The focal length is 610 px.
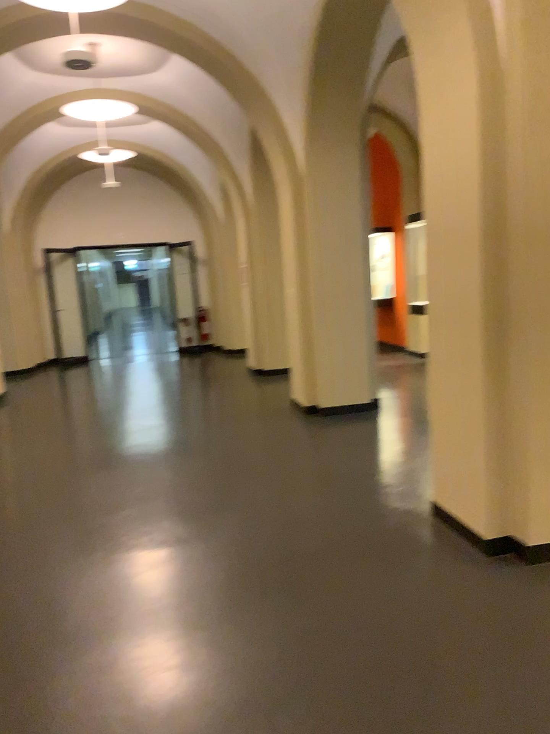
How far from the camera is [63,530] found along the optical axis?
3.62 meters

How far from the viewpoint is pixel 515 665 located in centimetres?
217

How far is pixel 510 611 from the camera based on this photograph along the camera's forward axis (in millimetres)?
2480

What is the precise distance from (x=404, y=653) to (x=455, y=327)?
1585mm

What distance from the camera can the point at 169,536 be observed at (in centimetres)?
344

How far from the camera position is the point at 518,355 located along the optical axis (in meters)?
2.63

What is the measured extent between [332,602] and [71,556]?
1473mm

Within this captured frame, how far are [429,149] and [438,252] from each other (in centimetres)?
53

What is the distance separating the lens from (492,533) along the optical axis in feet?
9.76

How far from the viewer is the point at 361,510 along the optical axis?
3.62 meters

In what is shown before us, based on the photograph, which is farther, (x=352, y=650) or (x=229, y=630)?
(x=229, y=630)

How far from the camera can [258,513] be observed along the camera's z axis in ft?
12.1

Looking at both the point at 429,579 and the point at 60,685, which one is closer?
the point at 60,685

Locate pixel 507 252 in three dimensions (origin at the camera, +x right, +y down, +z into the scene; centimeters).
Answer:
(102, -46, 266)

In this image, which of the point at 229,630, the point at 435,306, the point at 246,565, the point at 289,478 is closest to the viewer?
the point at 229,630

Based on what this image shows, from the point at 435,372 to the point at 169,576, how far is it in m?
1.79

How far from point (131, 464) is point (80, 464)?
1.39 feet

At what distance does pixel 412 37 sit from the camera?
296cm

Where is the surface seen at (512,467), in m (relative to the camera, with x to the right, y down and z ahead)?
(1.08, 0.49, 2.76)

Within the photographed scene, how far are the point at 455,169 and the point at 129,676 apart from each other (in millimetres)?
2640

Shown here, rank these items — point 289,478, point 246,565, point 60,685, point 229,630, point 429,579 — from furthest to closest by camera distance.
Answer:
point 289,478 > point 246,565 > point 429,579 > point 229,630 > point 60,685

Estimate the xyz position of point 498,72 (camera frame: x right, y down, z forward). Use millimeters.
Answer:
(996, -1272, 2709)
